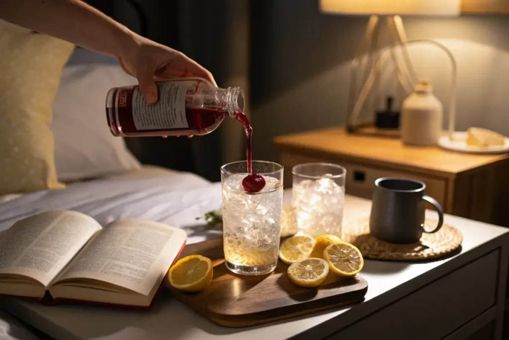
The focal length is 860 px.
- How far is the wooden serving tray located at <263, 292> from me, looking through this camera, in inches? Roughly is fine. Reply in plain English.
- The wooden serving tray located at <263, 292> appears at a camera distance of 41in.
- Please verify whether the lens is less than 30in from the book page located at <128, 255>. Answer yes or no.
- No.
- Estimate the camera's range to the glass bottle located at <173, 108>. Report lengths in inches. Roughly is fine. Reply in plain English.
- The glass bottle located at <173, 108> appears at a camera distance of 45in.
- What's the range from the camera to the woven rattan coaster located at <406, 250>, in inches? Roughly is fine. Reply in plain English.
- Relative to the camera, the woven rattan coaster located at <406, 250> sits at a depth of 46in.
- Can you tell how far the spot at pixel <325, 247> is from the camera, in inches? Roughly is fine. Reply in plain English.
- The spot at pixel <325, 247> appears at a camera distance of 44in.
